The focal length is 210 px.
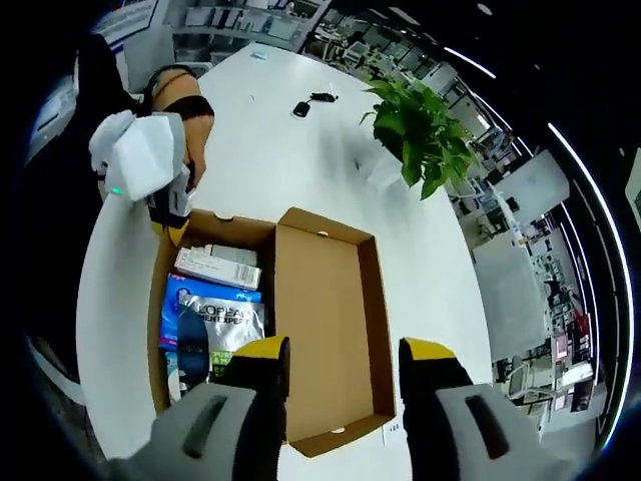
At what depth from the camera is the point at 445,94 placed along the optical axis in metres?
5.01

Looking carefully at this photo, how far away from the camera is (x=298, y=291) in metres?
0.27

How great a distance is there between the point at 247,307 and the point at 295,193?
0.28 metres

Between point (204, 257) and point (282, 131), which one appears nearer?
point (204, 257)

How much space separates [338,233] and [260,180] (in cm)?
21.8

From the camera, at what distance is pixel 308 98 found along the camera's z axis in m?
0.70

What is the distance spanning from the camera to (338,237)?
1.132 feet

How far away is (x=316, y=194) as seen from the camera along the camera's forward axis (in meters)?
0.48

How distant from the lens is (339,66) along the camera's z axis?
11.837 ft

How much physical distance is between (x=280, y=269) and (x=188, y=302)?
0.13 meters

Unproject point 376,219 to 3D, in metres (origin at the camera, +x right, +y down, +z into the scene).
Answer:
(0.110, -0.063, 0.551)

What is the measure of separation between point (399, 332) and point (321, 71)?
1.38m

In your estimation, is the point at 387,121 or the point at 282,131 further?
the point at 282,131

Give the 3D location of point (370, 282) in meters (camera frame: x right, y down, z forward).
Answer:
(0.057, 0.062, 0.335)

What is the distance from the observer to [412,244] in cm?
59.3

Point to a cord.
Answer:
(324, 97)

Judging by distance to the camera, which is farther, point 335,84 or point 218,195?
point 335,84

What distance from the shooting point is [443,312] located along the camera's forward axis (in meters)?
0.54
